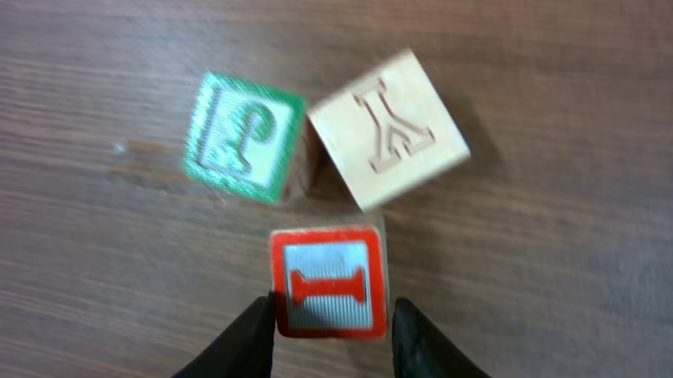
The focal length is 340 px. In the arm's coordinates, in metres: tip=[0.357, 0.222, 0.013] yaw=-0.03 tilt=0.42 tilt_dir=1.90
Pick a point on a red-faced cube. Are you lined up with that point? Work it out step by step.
Red-faced cube: at (328, 260)
Spot straight below the gripper: (332, 313)
Offset right in the picture ≈ 0.000 m
Offset up in the picture ≈ 0.015 m
Picture right, in the arm's axes = (cos(yaw), sin(yaw)) = (cos(-0.03), sin(-0.03)) = (1.000, -0.030)
Picture up, in the arm's axes = (-sin(yaw), cos(yaw)) = (0.030, 1.000)
Move = offset right × picture right + offset up × picture up = 0.000 × (1.000, -0.030) + 0.015 × (0.030, 1.000) = (0.000, 0.015) m
Goal = tip + move = (0.357, 0.222) + (0.000, 0.015) = (0.357, 0.237) m
Length of the move = √(0.000² + 0.015²) = 0.015 m
Lined up (within 0.02 m)? 0.015 < 0.02, so yes
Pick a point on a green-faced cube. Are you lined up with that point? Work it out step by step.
Green-faced cube: at (248, 114)
Spot straight below the gripper: (332, 313)
Offset right in the picture ≈ -0.022 m
Offset up in the picture ≈ 0.053 m
Picture right, in the arm's axes = (cos(yaw), sin(yaw)) = (cos(-0.03), sin(-0.03)) = (1.000, -0.030)
Picture up, in the arm's axes = (-sin(yaw), cos(yaw)) = (0.030, 1.000)
Move = offset right × picture right + offset up × picture up = -0.022 × (1.000, -0.030) + 0.053 × (0.030, 1.000) = (-0.020, 0.054) m
Goal = tip + move = (0.357, 0.222) + (-0.020, 0.054) = (0.337, 0.276) m
Length of the move = √((-0.020)² + 0.054²) = 0.058 m
Lined up (within 0.02 m)? 0.058 ≥ 0.02, so no
